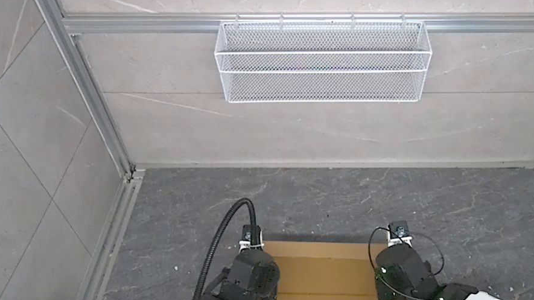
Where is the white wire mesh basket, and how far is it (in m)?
(252, 60), 0.919 m
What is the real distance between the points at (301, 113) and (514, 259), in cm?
63.6
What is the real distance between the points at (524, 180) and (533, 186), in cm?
2.9
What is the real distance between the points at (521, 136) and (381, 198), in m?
0.431
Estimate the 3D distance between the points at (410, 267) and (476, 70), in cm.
61.2
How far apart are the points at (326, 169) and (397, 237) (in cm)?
49.0
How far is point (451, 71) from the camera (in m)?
1.050
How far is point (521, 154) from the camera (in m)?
1.264
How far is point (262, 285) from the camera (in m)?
0.710
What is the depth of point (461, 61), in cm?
102.9
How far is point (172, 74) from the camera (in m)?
1.041
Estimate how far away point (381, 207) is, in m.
1.143
